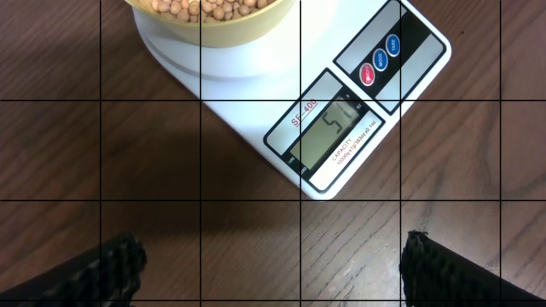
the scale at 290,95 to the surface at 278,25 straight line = 4.6 cm
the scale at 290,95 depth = 18.6 cm
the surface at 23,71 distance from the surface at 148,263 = 17.8 cm
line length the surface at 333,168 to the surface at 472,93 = 12.5 cm
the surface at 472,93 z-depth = 20.7 cm
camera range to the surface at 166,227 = 19.4 cm
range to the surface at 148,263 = 19.0 cm
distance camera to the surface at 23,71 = 21.2 cm
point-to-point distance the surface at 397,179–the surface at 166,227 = 16.7 cm
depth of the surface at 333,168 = 18.4 cm
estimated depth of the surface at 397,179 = 19.8 cm
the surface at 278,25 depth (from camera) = 18.1 cm
